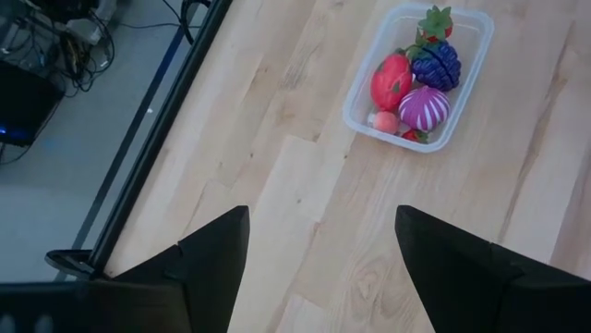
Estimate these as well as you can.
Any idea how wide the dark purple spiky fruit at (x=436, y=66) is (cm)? 5.3 cm
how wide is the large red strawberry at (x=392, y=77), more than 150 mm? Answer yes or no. no
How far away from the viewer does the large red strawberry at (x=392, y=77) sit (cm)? 34.7 cm
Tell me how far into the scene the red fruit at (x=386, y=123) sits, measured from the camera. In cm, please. 35.7 cm
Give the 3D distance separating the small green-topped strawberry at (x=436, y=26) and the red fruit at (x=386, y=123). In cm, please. 11.7 cm
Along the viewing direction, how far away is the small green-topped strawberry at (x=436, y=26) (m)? 0.328 m
